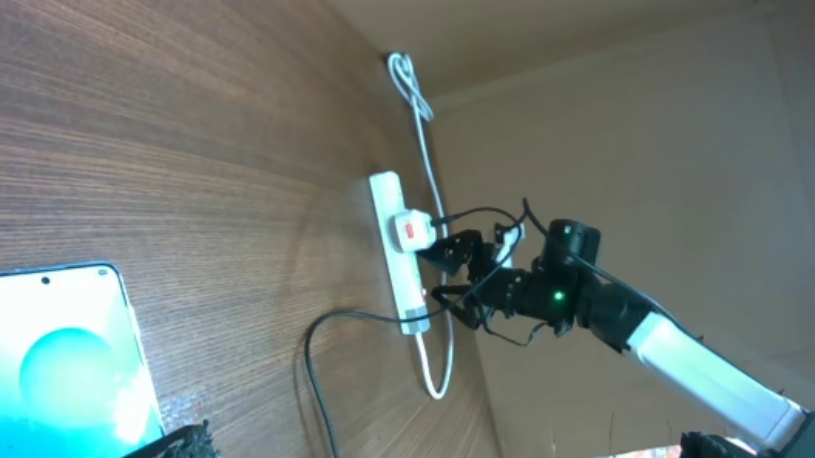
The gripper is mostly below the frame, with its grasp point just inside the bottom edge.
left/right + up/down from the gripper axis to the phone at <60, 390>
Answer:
Left: 16.2 centimetres and down: 5.9 centimetres
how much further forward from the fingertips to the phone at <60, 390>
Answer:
Roughly 9.1 centimetres
